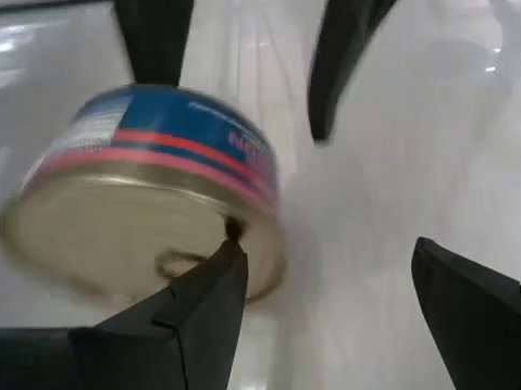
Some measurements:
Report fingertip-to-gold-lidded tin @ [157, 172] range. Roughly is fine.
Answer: Roughly 56 mm.
